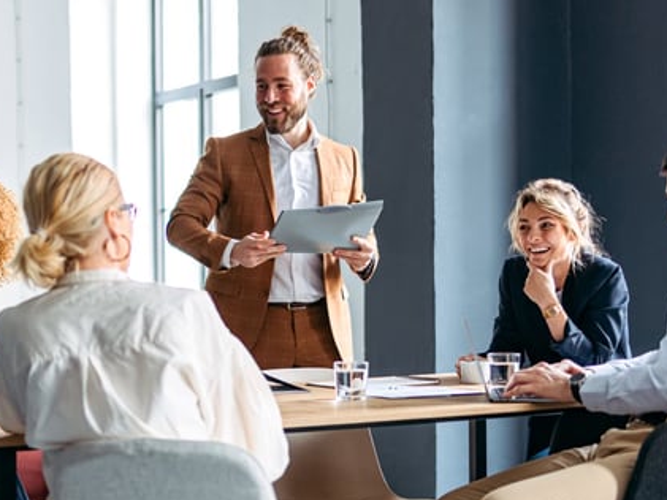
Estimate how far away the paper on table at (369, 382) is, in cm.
320.7
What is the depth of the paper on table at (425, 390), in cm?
296.5
